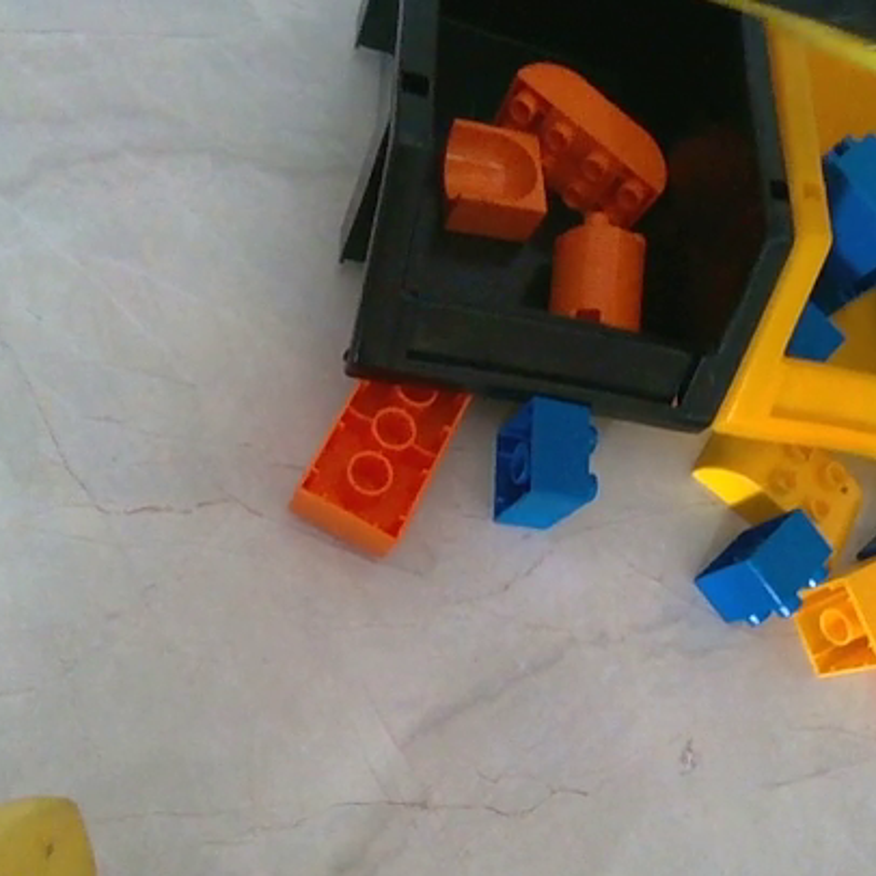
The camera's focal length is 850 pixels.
Which of the blue brick at (544, 484) or the orange lego at (367, 480) does not have the other one to its right, from the camera's view? Format: JSON
=> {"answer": "the blue brick"}
To switch this shot from landscape to portrait, suppose you rotate it a quarter turn to the right, clockwise. Would the blue brick at (544, 484) then sit above or below the orange lego at (367, 480)? Format: JSON
=> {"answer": "below"}
